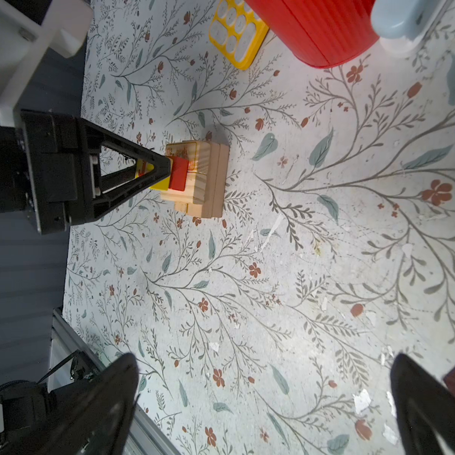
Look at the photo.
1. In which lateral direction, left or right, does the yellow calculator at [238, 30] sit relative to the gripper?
left
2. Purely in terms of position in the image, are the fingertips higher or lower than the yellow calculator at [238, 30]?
lower
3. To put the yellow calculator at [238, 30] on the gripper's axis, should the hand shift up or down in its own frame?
up
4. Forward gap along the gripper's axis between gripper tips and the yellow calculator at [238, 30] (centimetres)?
25.9 cm
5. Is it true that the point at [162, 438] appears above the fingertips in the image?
no
